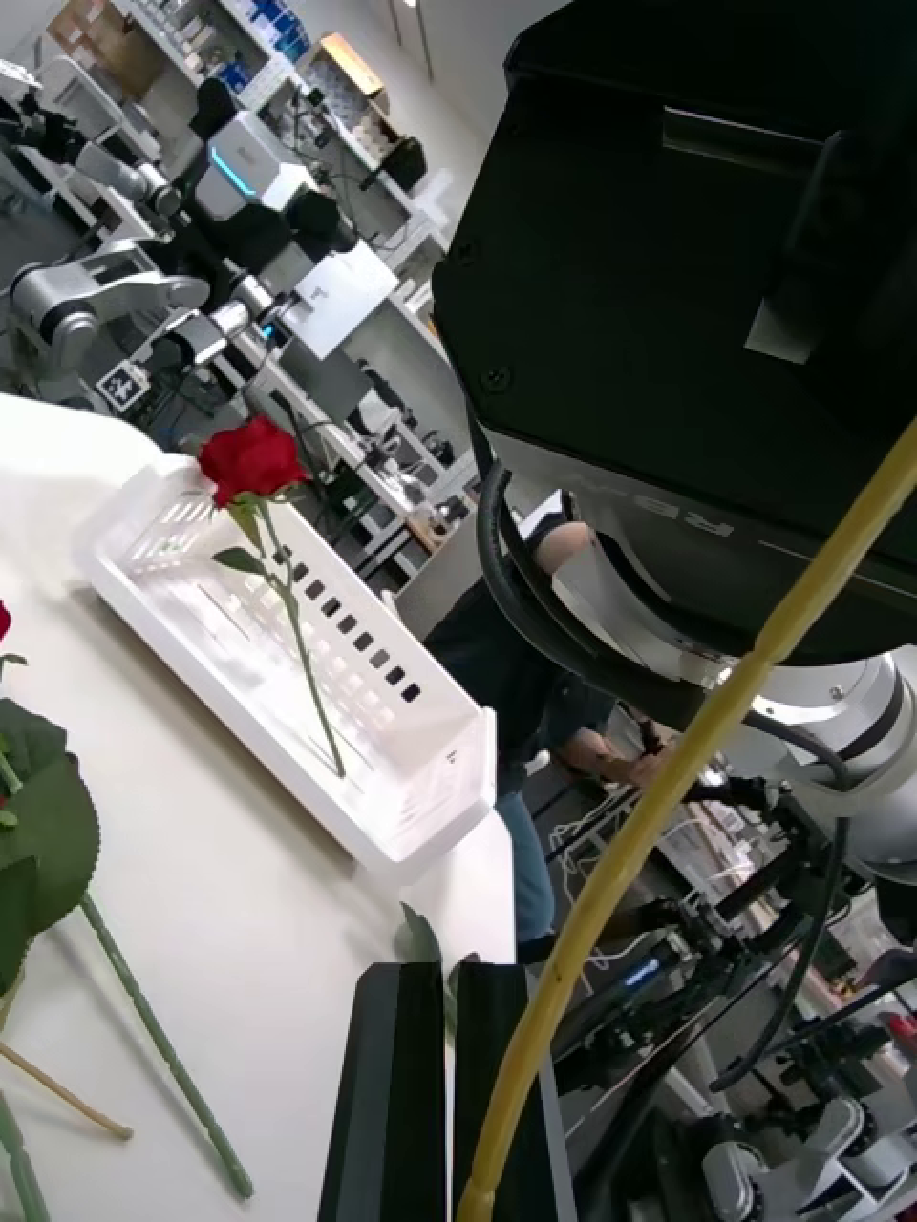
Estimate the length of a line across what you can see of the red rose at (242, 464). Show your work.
Real size ≈ 7.4 cm
Endpoints: (209, 478), (294, 443)
Size in pixels = sqrt((294 - 209)^2 + (478 - 443)^2) = 92 px
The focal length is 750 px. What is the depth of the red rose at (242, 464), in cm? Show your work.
Depth = focal length * real size / size in pixels = 750 * 7.4 / 92 = 60.3 cm
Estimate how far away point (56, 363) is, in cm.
186.1
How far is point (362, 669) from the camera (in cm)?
80.5
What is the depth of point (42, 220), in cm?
486.2
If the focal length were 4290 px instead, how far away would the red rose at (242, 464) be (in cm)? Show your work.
Depth = focal length * real size / size in pixels = 4290 * 7.4 / 92 = 345.1 cm
